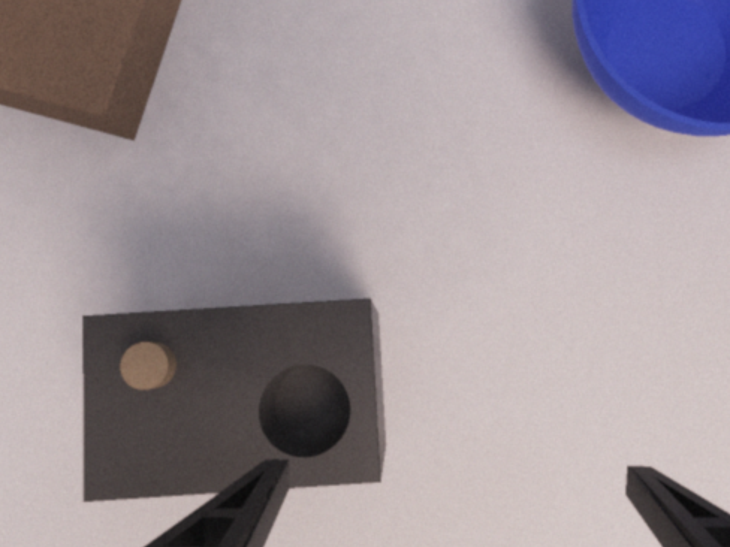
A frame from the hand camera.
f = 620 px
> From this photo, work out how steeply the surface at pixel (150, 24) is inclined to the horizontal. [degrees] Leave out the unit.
90
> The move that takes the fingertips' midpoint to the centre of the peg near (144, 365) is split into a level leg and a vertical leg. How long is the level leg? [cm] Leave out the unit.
9
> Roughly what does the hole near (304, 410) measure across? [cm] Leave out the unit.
3
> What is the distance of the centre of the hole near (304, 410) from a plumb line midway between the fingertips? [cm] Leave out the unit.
4
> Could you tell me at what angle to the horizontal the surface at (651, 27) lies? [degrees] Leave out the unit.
0
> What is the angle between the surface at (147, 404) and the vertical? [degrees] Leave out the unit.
90
